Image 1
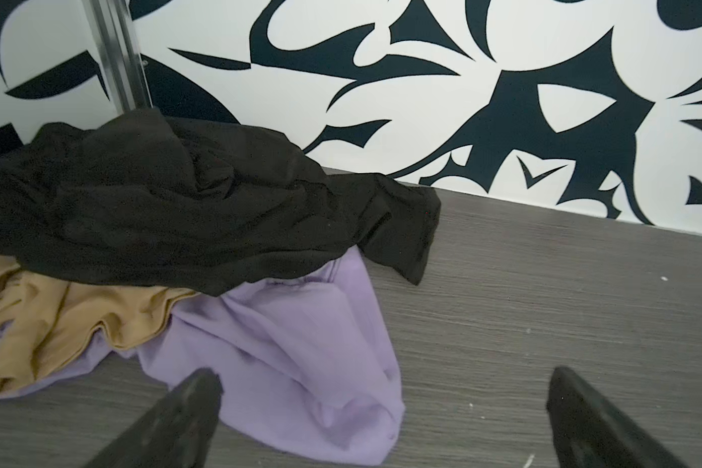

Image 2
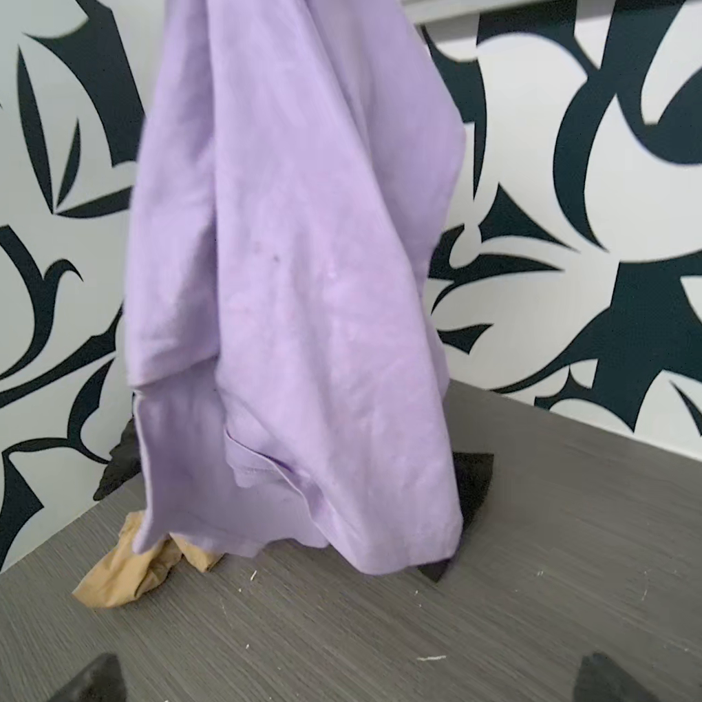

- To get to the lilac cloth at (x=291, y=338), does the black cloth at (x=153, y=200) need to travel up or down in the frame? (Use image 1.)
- Down.
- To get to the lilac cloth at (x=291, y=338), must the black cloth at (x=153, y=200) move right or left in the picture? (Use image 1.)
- Right.
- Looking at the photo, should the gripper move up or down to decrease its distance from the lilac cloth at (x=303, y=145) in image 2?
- Up.
